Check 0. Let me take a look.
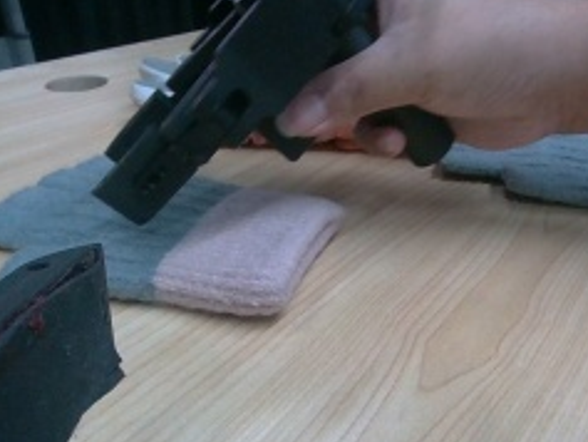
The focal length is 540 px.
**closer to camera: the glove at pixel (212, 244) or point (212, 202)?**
glove at pixel (212, 244)

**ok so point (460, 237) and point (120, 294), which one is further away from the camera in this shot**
point (460, 237)

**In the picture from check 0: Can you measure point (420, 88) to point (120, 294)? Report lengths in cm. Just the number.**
14.1

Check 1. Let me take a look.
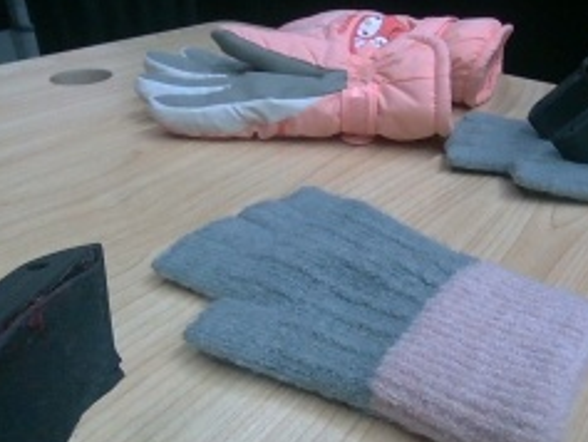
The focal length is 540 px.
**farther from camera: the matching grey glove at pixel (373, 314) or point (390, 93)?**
point (390, 93)

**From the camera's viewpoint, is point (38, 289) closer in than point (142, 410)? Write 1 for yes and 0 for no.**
1

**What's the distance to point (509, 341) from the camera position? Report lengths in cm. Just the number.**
15.4

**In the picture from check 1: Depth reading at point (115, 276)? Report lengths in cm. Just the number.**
21.8

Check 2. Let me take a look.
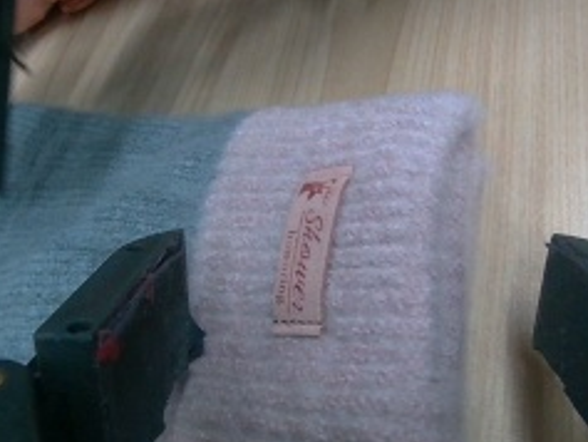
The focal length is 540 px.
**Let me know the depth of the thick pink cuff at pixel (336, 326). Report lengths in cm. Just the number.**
8.6

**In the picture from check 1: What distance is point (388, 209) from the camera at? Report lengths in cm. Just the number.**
26.7

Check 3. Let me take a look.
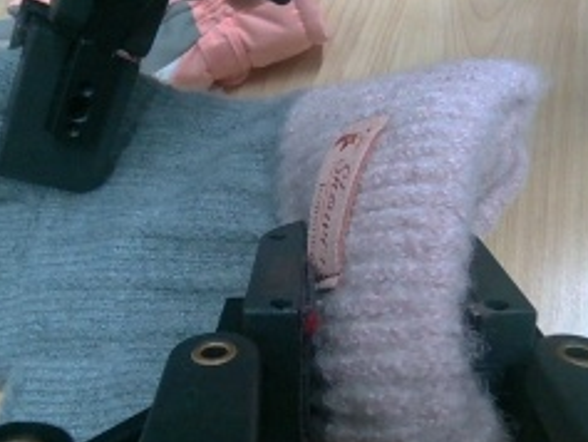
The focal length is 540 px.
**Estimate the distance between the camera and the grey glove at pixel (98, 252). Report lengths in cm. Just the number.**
13.2

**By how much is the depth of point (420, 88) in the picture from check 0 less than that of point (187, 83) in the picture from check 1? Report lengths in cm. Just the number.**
14.5

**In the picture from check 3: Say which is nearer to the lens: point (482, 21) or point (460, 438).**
point (460, 438)

